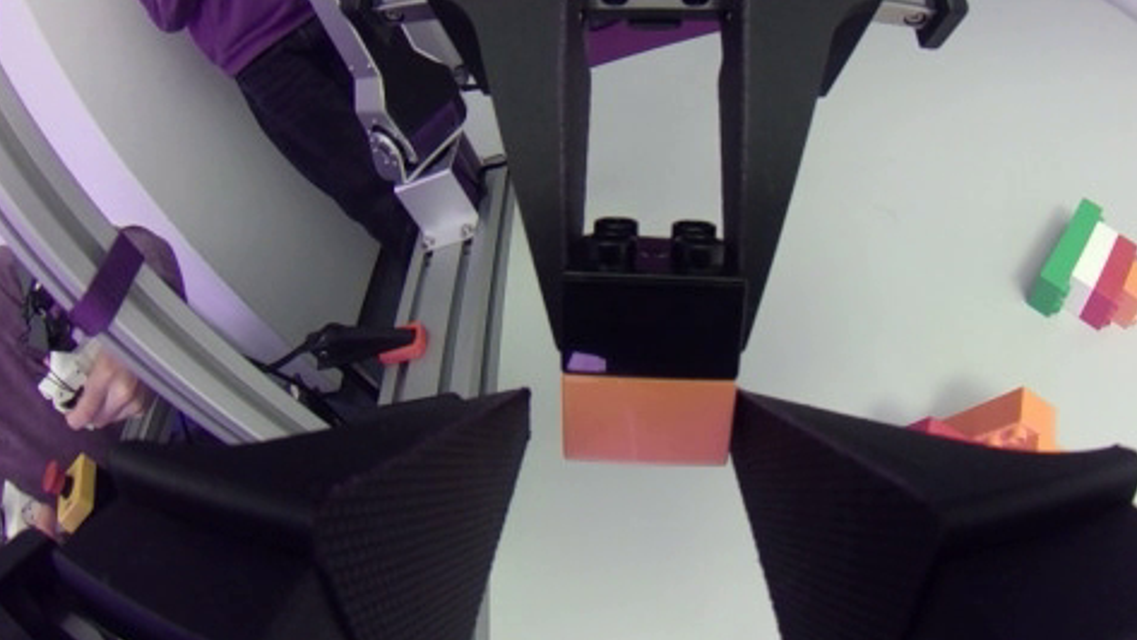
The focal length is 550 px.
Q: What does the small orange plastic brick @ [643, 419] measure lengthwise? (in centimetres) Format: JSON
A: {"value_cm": 3.1}
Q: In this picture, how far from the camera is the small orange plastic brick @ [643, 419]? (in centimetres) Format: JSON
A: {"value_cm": 9.7}
